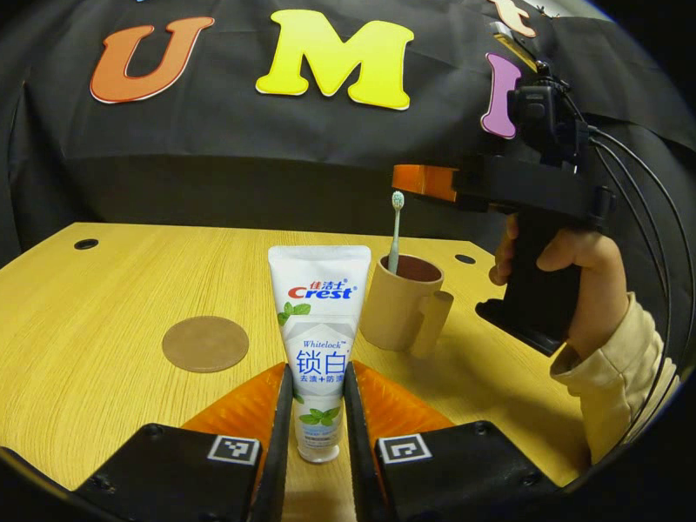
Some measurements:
Prompt: I need to know which of pixel (406,206) and pixel (357,430) is farther from the camera.
Response: pixel (406,206)

Prompt: How much is the distance from pixel (406,206) to pixel (442,275), in centimetres? No need to be exact.
Response: 43

Prompt: Say the depth of pixel (442,275). Measure in centimetres. No need to be exact.
Response: 27

Prompt: I'd like the distance from the camera to pixel (171,246). Measure in centimetres. No need to be exact.
Response: 43

Prompt: What's the depth to pixel (343,354), in centimetres? No need to be exact.
Response: 12

